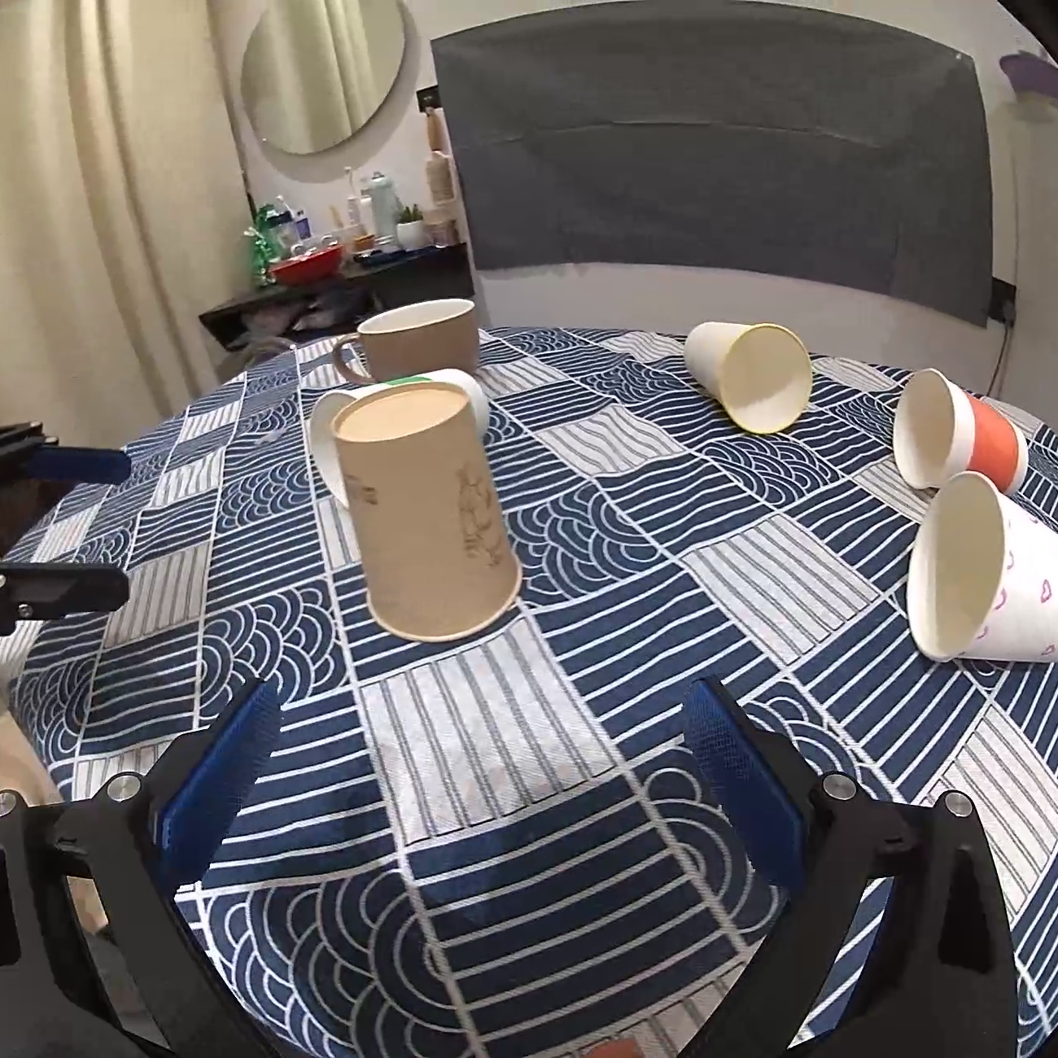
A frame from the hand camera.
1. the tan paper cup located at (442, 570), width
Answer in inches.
About 2.1 in, judging by the image.
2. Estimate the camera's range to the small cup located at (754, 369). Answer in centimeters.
It's about 27.0 cm away.
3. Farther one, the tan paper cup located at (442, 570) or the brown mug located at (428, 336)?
The brown mug sits farther back.
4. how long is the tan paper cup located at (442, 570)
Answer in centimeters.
Around 10.2 cm long.
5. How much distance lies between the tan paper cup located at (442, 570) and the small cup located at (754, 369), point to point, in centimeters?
~24.1 cm
